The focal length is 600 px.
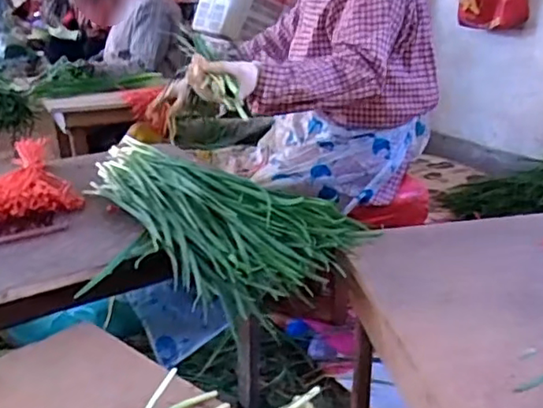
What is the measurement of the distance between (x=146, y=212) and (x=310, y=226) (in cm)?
25.8

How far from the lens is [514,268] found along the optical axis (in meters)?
0.831

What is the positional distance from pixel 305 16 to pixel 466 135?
1.391 meters

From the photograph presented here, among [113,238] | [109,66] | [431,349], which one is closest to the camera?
[431,349]

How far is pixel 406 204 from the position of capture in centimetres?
134.8

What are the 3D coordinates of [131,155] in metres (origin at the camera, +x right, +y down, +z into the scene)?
(-0.248, -0.088, 1.079)

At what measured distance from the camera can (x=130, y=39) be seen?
7.495ft

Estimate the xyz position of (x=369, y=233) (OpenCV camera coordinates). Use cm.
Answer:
(15.7, 4.7, 95.1)

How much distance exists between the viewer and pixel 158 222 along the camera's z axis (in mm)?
922

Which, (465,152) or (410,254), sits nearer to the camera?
(410,254)

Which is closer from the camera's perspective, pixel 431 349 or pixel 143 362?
pixel 431 349

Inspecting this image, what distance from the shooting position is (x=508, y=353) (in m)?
0.644

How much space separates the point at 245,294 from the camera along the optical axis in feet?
2.714

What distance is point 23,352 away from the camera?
0.770 m

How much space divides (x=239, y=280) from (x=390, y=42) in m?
0.617

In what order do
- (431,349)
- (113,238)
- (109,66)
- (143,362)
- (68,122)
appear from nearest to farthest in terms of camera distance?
1. (431,349)
2. (143,362)
3. (113,238)
4. (68,122)
5. (109,66)

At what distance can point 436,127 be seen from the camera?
2610 millimetres

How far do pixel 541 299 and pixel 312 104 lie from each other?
535 mm

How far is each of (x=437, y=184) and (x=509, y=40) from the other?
61.3 cm

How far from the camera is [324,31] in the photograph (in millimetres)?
1226

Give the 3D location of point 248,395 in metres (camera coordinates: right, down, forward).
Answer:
(-0.041, 0.357, 1.146)

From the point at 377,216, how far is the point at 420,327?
25.52 inches

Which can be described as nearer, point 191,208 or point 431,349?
point 431,349
